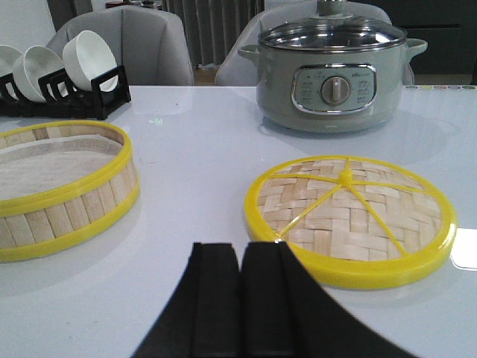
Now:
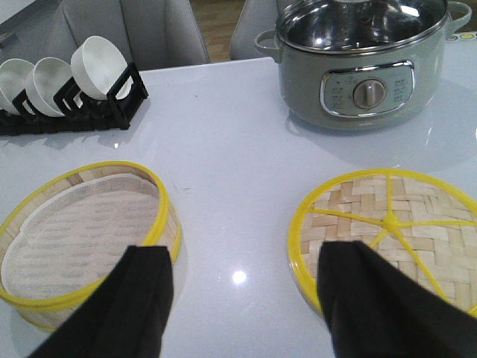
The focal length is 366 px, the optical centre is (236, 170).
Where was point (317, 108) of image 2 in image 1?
[287, 104]
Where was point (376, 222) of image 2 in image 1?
[332, 180]
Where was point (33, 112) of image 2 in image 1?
[14, 95]
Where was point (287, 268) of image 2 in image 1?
[241, 223]
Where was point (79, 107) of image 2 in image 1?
[63, 96]
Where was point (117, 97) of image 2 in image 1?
[101, 87]
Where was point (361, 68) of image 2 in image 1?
[330, 65]
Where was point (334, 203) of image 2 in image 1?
[294, 171]
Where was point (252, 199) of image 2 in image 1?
[216, 174]
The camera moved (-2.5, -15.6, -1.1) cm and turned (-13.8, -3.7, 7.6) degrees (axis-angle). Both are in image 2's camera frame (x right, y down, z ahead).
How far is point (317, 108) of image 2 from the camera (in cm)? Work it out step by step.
Same point in image 1: (287, 104)
Lens distortion: small
Without the rotation = (287, 104) rotated by (13.8, 3.7, -7.6) degrees = (300, -3)
Disparity in y = -3 − 108 = -111 px
Pixels from centre = -3 − 170 = -173 px
Depth = (focal length × move down − pixels from centre × move ahead) ÷ disparity = (366 × (-15.6) − (-173) × (-1.1)) ÷ (-111) = (-5709.6 − 190.3) ÷ (-111) = -5899.9 ÷ (-111) = 53.2 cm
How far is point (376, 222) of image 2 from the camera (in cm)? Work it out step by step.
Same point in image 1: (332, 180)
Lens distortion: small
Without the rotation = (332, 180) rotated by (13.8, 3.7, -7.6) degrees = (355, 75)
Disparity in y = 75 − 222 = -147 px
Pixels from centre = 75 − 170 = -95 px
Depth = (focal length × move down − pixels from centre × move ahead) ÷ disparity = (366 × (-15.6) − (-95) × (-1.1)) ÷ (-147) = (-5709.6 − 104.5) ÷ (-147) = -5814.1 ÷ (-147) = 39.6 cm
